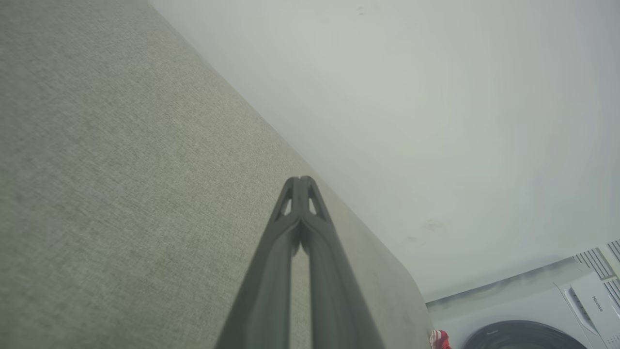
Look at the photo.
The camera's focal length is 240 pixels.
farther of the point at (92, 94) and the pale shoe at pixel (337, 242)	pale shoe not visible
nearer item, the point at (86, 330) vs the point at (208, 158)	the point at (86, 330)
range the point at (558, 106) to the grey fabric-covered bench at pixel (97, 169)	937 mm
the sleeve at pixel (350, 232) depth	not in the image
depth at the point at (514, 134)	644 mm
